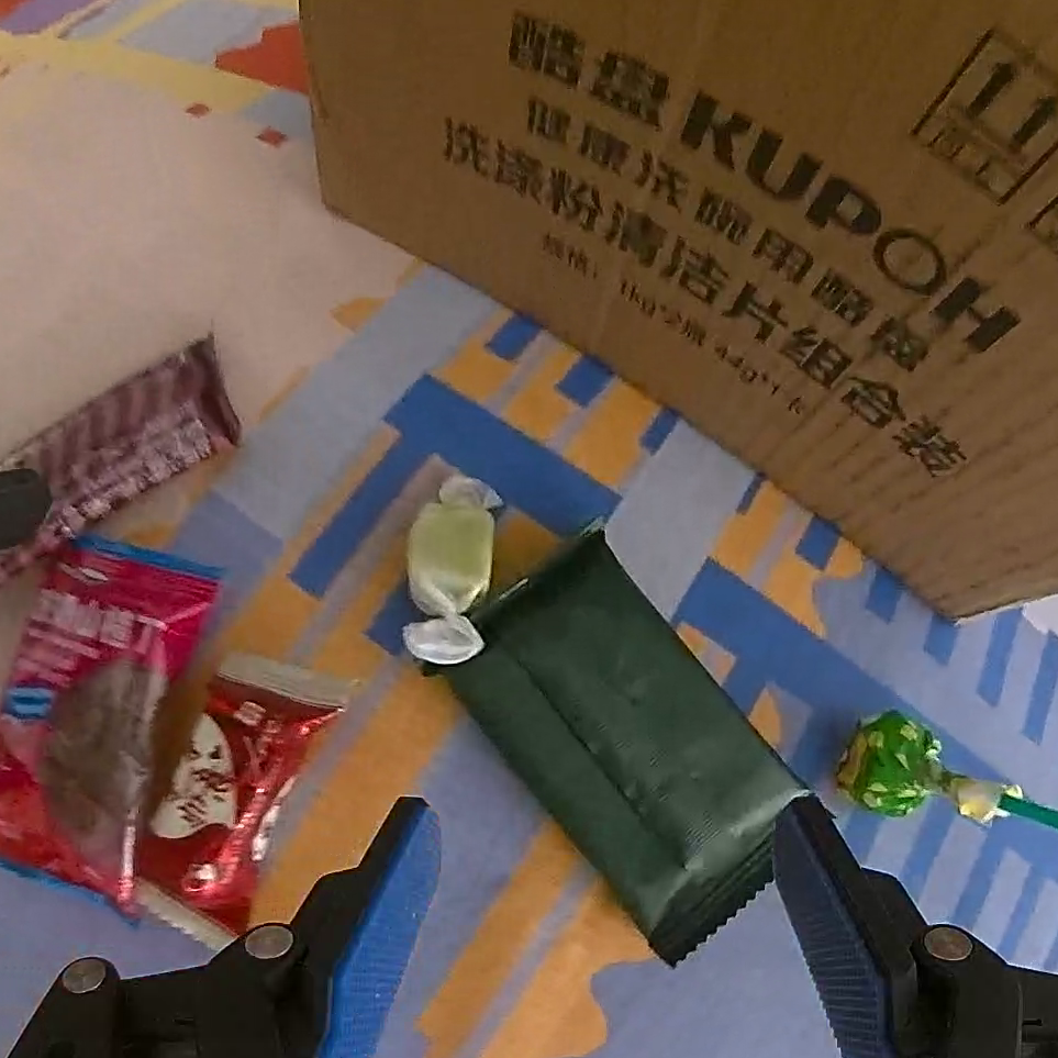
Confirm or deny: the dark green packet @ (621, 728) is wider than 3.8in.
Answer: no
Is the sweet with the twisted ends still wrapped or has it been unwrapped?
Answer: Still wrapped.
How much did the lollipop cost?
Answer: Can't tell from the photo.
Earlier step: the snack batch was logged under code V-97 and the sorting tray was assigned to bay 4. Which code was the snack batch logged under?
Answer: The snack batch was logged under code V-97.
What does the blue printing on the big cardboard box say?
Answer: The printing on the cardboard box is black, not blue, and it includes the word KUPOH.
